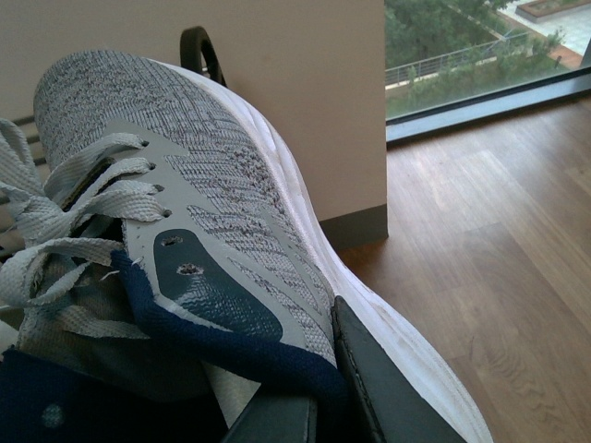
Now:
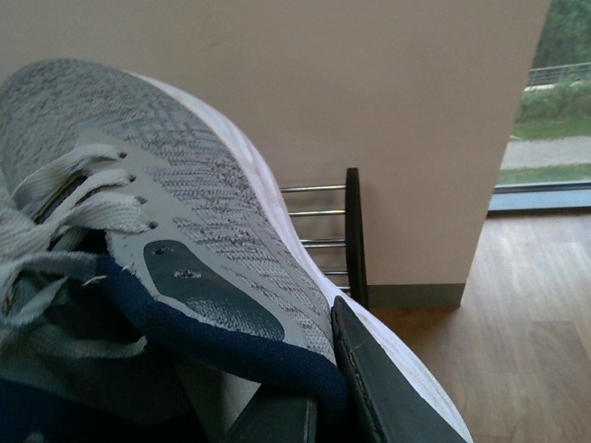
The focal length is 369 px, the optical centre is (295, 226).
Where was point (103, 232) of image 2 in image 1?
on the gripper
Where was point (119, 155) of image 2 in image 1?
moved
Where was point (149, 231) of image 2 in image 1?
moved
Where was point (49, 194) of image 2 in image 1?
moved
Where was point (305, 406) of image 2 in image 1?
on the gripper
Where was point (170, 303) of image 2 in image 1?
on the gripper
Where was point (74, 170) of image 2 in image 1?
moved
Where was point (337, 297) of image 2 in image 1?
on the gripper
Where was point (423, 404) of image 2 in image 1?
on the gripper
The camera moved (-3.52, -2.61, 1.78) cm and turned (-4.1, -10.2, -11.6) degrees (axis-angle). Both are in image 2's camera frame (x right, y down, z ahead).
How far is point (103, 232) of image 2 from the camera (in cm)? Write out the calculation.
Same point in image 1: it moves with the camera, so can't triangulate
Depth: about 9.3 cm
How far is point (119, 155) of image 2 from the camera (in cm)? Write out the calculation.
Same point in image 1: it moved, so can't triangulate
Depth: about 12.4 cm
